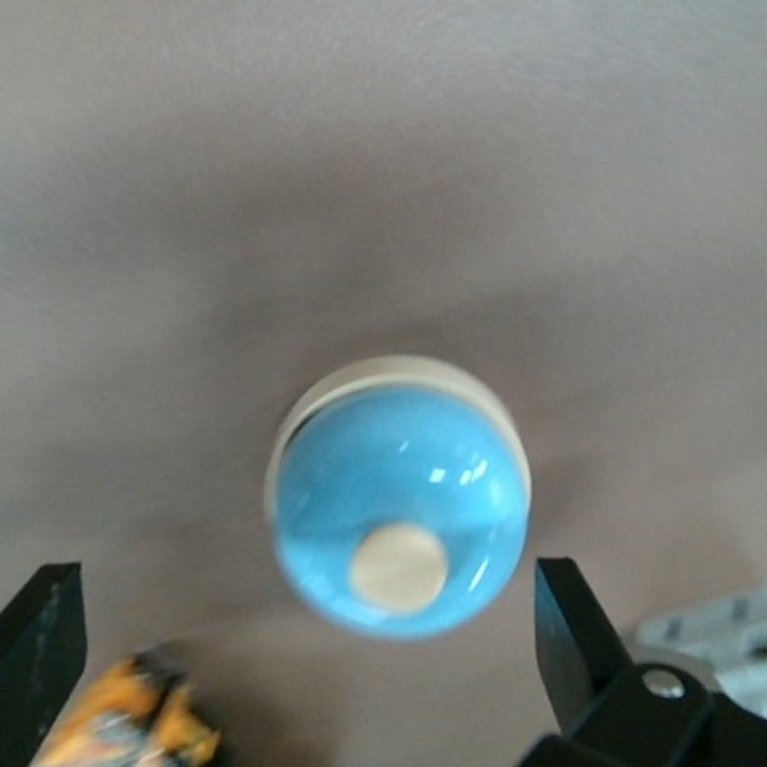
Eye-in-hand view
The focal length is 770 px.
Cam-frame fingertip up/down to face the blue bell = up
